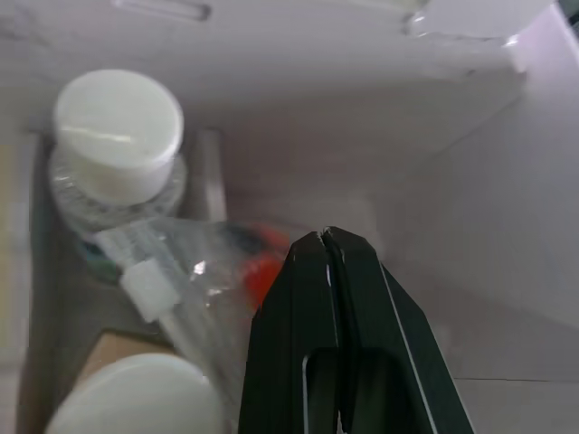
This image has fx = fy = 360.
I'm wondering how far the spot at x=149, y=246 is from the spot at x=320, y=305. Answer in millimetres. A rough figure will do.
50

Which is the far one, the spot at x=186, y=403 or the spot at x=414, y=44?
spot at x=414, y=44

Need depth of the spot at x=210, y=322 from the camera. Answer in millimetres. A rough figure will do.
80

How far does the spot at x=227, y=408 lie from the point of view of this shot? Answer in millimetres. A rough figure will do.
68

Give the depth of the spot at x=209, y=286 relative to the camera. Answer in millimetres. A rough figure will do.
85

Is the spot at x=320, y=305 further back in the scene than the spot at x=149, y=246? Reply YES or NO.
NO

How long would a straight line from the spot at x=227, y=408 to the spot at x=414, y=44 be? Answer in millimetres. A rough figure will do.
108

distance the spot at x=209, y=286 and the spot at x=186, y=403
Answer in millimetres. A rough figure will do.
28

